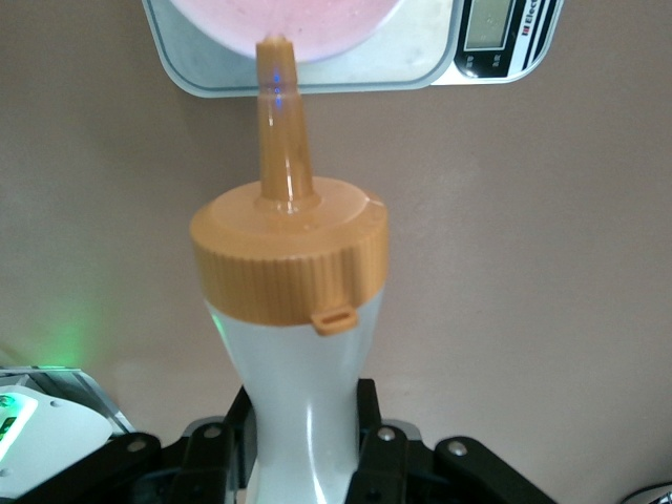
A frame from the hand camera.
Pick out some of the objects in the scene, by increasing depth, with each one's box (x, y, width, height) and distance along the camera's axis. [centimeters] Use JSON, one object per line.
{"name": "pink bowl", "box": [171, 0, 230, 61], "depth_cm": 11.6}
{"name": "digital kitchen scale", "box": [143, 0, 421, 98], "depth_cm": 19.7}

